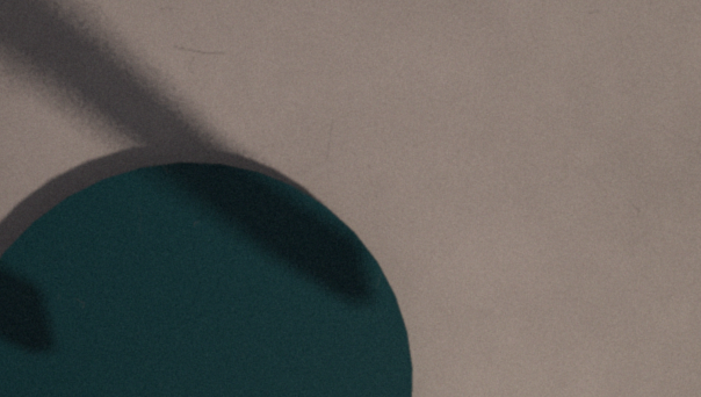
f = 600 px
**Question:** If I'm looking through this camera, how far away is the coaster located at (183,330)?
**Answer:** 4.9 inches.

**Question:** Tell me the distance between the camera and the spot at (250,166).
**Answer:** 5.2 inches.

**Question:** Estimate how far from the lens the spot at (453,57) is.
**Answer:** 5.4 inches.

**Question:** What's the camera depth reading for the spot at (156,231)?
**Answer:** 4.9 inches.

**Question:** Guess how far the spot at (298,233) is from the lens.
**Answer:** 5.1 inches.

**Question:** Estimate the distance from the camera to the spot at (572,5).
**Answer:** 5.5 inches.

